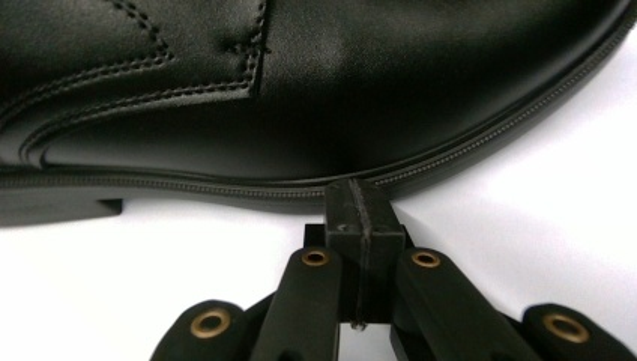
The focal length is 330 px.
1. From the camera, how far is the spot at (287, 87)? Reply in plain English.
I'd say 8.7 cm.
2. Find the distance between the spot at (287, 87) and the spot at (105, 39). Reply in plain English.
Best guess: 4.6 cm.
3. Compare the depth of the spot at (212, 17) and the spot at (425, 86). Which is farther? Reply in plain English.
It would be the spot at (425, 86).
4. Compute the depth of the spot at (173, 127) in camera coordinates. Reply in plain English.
The depth is 9.2 cm.
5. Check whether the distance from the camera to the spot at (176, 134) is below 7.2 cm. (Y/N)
N.
